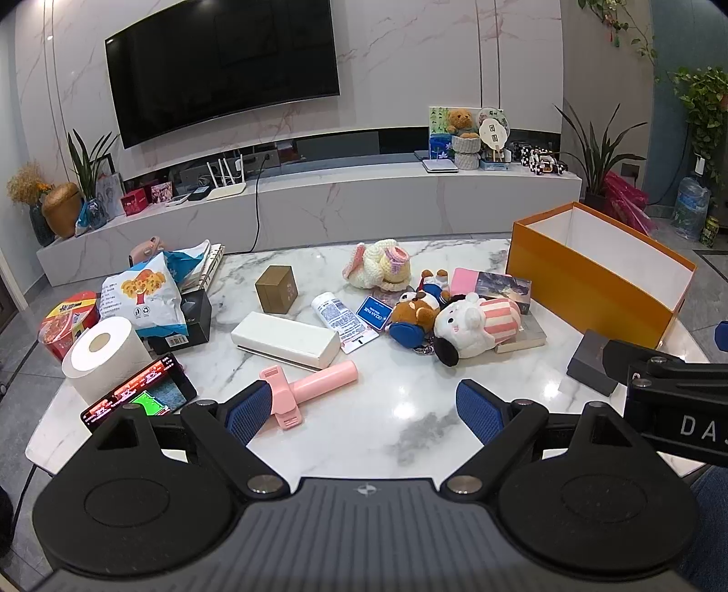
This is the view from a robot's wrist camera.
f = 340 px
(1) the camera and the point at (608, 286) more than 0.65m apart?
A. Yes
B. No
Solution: B
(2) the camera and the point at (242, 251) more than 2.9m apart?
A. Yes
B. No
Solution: B
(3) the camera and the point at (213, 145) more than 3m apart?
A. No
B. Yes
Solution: A
